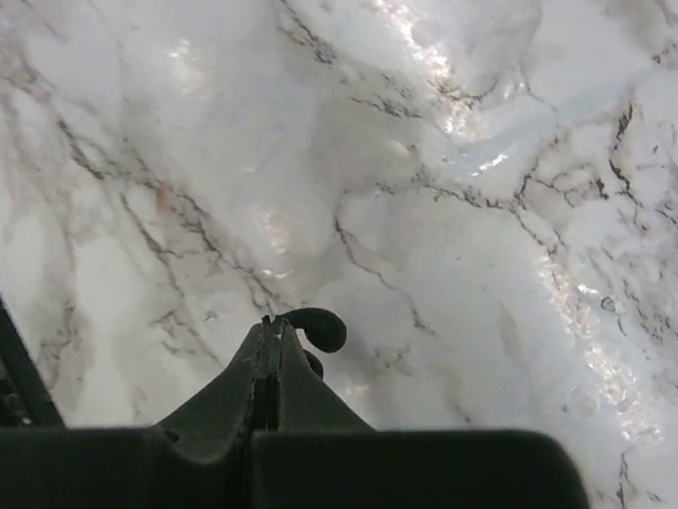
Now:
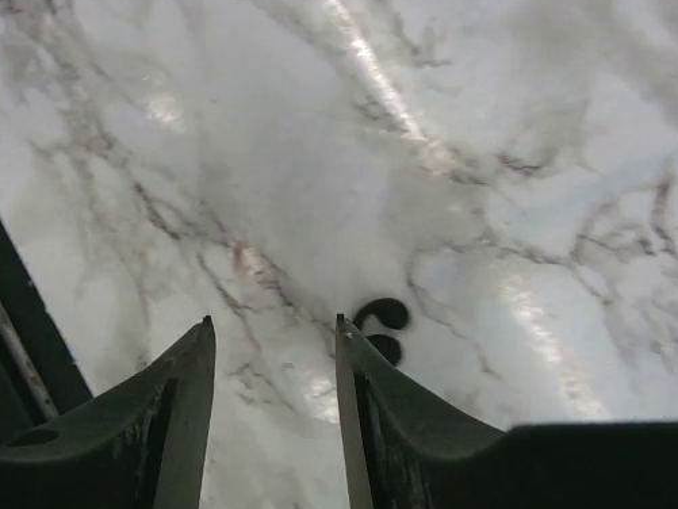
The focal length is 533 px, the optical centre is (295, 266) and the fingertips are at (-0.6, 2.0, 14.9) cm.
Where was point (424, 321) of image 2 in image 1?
[352, 269]
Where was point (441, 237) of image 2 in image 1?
[372, 177]
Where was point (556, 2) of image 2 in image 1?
out of view
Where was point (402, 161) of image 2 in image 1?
[331, 92]
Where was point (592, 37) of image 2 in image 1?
out of view
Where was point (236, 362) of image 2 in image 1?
[159, 309]
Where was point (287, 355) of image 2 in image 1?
[210, 303]
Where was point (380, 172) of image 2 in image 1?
[308, 104]
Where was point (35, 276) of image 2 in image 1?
out of view
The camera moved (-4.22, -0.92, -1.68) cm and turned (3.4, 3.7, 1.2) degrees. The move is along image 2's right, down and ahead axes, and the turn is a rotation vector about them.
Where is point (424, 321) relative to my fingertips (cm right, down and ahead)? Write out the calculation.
In image 1: (352, 269)
Lens distortion: small
Without the rotation = (352, 269) rotated by (-3.4, -3.7, -1.2) degrees = (318, 300)
Parallax in x = 318 − 424 = -106 px
Pixels from centre = 318 − 295 = 23 px
Depth = (focal length × move right − pixels from centre × move ahead) / parallax = (533 × (-4.22) − 23 × (-1.68)) / (-106) = (-2249.26 − (-38.64)) / (-106) = -2210.62 / (-106) = 20.9 cm
Right of the camera = (x − centre x) × depth / focal length = (424 − 295) × 20.9 / 533 = 5.1 cm
Down from the camera = (y − centre y) × depth / focal length = (321 − 266) × 20.9 / 533 = 2.2 cm
Offset = (right, down, depth) − fingertips = (5.1, 2.2, 20.9) − (-0.6, 2.0, 14.9) = (5.7, 0.2, 6.0) cm
Would the fingertips close on that exact spot? no
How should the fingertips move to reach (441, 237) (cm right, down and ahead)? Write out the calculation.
In image 1: (372, 177)
Lens distortion: small
Without the rotation = (372, 177) rotated by (-3.4, -3.7, -1.2) degrees = (335, 209)
Parallax in x = 335 − 441 = -106 px
Pixels from centre = 335 − 295 = 40 px
Depth = (focal length × move right − pixels from centre × move ahead) / parallax = (533 × (-4.22) − 40 × (-1.68)) / (-106) = (-2249.26 − (-67.2)) / (-106) = -2182.06 / (-106) = 20.6 cm
Right of the camera = (x − centre x) × depth / focal length = (441 − 295) × 20.6 / 533 = 5.6 cm
Down from the camera = (y − centre y) × depth / focal length = (237 − 266) × 20.6 / 533 = -1.1 cm
Offset = (right, down, depth) − fingertips = (5.6, -1.1, 20.6) − (-0.6, 2.0, 14.9) = (6.2, -3.1, 5.7) cm
Would the fingertips close on that exact spot? no
